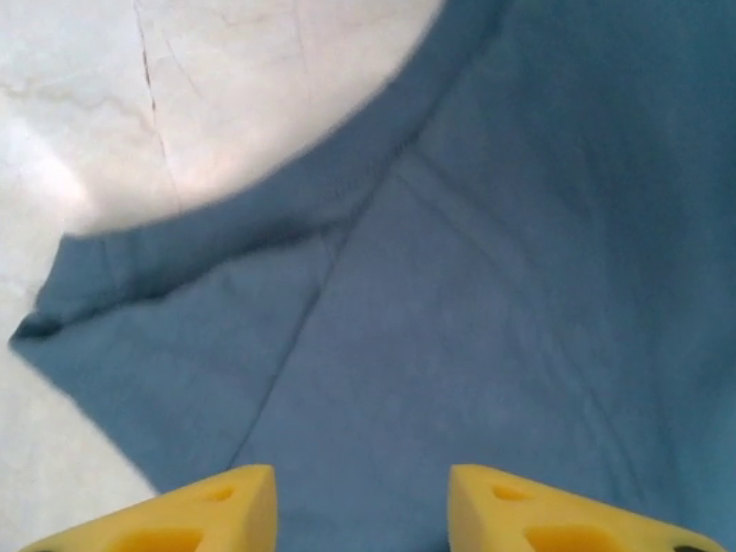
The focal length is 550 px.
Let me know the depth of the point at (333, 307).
174 mm

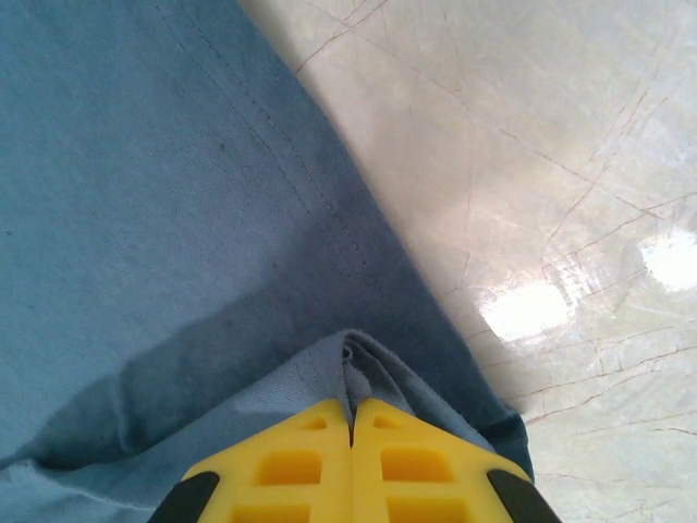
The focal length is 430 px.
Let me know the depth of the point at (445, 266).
121 mm

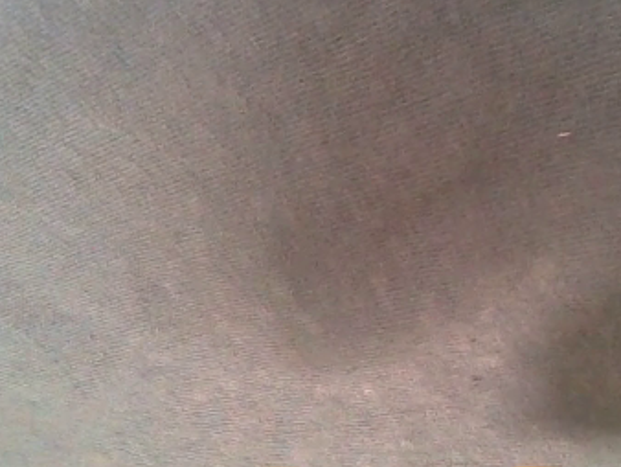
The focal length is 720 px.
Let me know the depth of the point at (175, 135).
97 mm

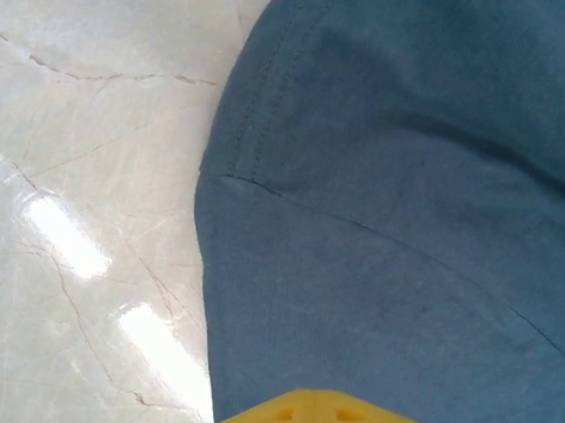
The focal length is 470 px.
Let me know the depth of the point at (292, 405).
80 mm

